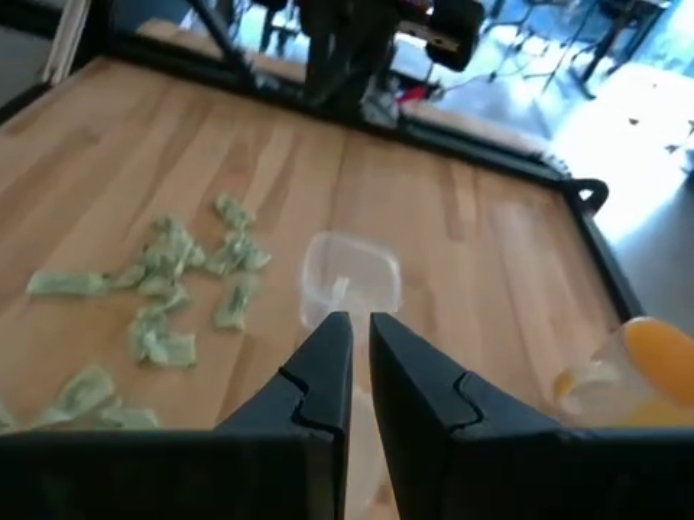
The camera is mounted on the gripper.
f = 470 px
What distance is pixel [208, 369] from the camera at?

roughly 0.357 m

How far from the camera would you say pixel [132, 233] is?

roughly 0.432 m

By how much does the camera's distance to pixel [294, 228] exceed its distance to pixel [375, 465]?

roughly 0.161 m

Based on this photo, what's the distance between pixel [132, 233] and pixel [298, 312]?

roughly 0.173 m

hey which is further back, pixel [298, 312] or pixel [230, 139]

pixel [230, 139]

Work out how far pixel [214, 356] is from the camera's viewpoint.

roughly 0.367 m

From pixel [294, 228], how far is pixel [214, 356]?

roughly 0.180 m

